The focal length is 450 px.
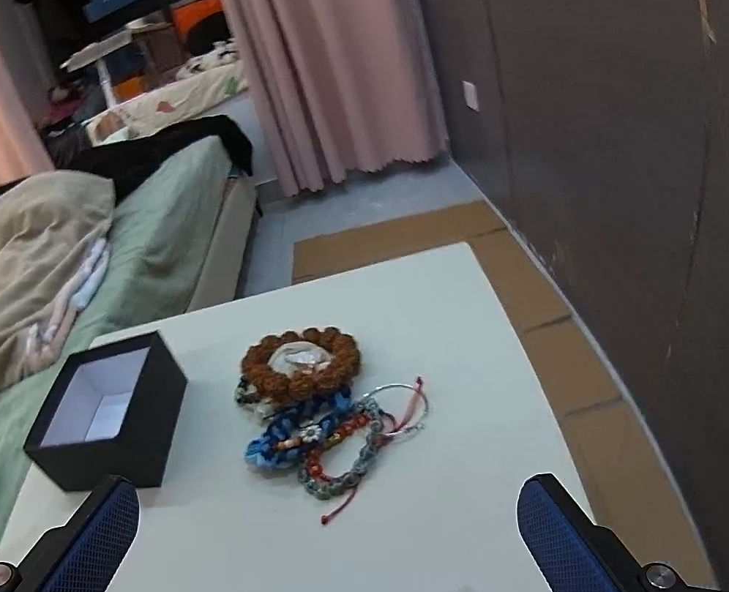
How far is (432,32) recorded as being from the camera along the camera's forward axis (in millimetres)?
1498

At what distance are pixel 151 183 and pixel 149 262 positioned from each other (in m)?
0.457

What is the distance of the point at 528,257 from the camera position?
118.5cm

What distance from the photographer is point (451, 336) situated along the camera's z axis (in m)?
0.345

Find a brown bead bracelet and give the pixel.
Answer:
(301, 361)

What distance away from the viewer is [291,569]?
0.708 ft

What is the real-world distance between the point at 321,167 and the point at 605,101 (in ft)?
4.274

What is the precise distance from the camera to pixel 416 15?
149.2cm

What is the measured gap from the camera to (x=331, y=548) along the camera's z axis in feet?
0.734

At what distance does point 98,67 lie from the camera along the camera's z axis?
5.219ft

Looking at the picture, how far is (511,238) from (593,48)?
72.5 centimetres

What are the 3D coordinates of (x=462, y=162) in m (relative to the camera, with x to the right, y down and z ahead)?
(0.394, -0.537, 1.731)

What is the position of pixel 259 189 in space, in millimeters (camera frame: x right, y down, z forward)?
(-444, -469, 1881)

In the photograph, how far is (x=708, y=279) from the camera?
0.478 m

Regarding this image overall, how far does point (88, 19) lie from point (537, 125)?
2.624 m

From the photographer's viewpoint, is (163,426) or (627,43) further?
(627,43)

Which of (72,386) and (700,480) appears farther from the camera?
(700,480)

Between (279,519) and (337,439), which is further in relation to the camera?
(337,439)
